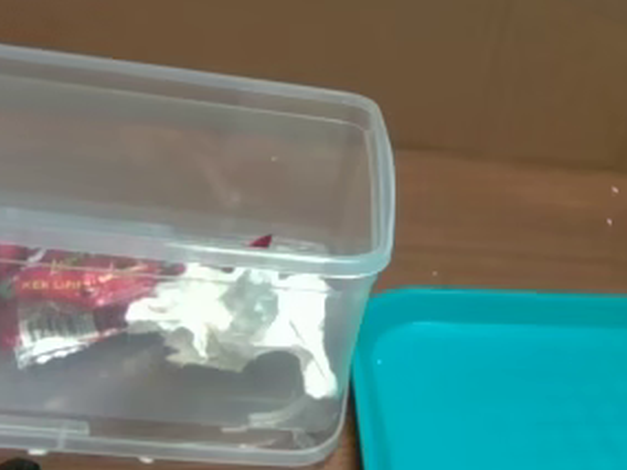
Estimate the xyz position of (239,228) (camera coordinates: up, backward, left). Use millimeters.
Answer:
(4, -451, 44)

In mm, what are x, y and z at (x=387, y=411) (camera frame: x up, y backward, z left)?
(-84, -339, -36)

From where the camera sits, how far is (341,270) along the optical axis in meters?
0.258

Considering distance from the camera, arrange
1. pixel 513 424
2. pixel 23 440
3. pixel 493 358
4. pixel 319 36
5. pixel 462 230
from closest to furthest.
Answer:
pixel 23 440 < pixel 513 424 < pixel 493 358 < pixel 462 230 < pixel 319 36

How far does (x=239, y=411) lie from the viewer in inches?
11.95

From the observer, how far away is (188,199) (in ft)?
1.454

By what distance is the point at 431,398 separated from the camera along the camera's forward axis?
13.82 inches

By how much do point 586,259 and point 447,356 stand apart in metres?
0.172

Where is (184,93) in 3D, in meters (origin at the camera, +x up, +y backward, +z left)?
(0.078, -0.407, 0.070)

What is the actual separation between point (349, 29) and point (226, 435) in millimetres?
367

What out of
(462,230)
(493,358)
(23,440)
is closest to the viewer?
(23,440)

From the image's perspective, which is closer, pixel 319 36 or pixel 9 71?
pixel 9 71

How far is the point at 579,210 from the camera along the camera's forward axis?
556 millimetres

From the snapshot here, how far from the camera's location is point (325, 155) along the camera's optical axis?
42.0 centimetres

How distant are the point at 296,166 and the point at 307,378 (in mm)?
162

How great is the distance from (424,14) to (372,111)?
210 mm

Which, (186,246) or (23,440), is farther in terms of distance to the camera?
(23,440)

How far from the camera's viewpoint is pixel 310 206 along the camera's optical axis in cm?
43.9

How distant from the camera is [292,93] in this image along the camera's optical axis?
1.327ft

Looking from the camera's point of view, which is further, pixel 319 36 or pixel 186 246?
pixel 319 36

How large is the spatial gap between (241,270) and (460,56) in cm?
38.3

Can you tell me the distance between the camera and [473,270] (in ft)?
1.518

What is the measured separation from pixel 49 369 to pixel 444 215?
1.022 ft
